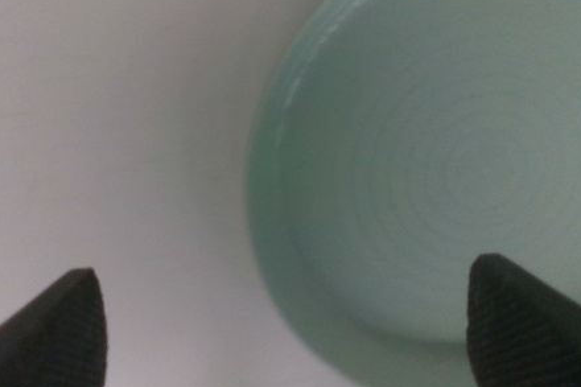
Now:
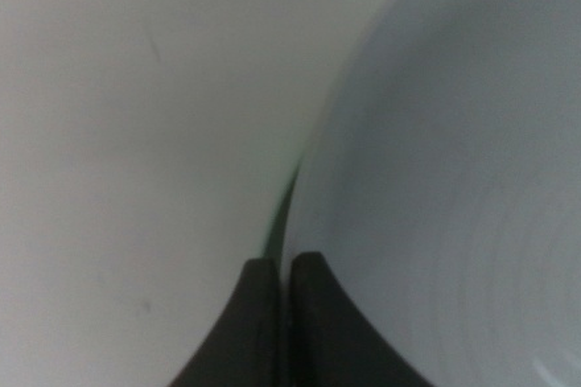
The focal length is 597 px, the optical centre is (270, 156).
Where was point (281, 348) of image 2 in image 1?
on the gripper
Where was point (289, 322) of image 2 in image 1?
on the gripper
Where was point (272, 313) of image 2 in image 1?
on the gripper
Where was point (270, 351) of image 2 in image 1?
on the gripper
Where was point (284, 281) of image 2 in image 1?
on the gripper
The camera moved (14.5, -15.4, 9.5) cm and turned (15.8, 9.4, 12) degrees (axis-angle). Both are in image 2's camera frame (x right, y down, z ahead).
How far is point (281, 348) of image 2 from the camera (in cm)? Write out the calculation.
In image 1: it moves with the camera, so can't triangulate
Depth by eye ≈ 10.7 cm
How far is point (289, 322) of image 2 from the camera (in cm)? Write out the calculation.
In image 1: it moves with the camera, so can't triangulate
Depth by eye ≈ 11.0 cm
